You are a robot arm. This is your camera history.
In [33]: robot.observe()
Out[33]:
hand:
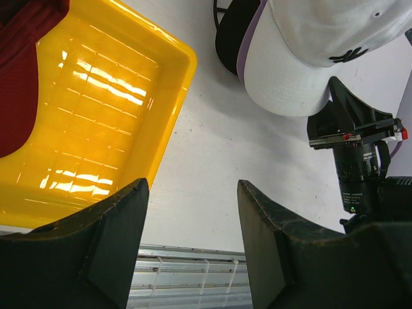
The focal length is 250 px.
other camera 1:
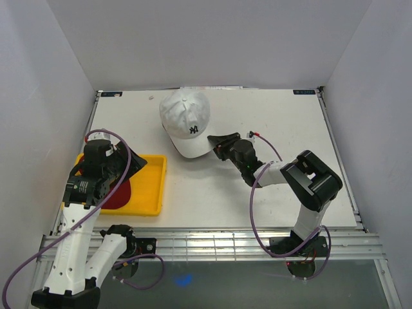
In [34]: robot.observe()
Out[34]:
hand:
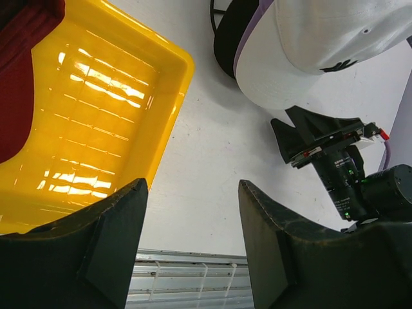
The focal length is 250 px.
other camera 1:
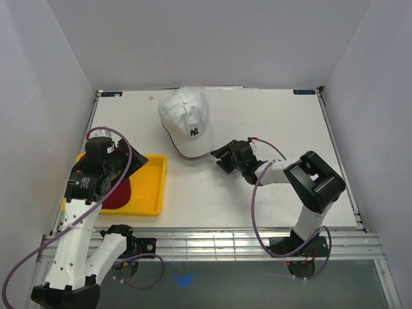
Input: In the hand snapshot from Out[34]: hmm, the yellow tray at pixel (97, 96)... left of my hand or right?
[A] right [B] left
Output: [B]
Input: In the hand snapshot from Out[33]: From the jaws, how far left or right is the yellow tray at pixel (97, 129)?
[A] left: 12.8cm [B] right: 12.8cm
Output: [A]
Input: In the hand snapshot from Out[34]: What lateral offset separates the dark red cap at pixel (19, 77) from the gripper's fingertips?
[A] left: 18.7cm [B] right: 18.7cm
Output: [A]
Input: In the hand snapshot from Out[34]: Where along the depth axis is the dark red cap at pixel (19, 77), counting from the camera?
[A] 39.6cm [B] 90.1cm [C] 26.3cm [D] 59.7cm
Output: [C]
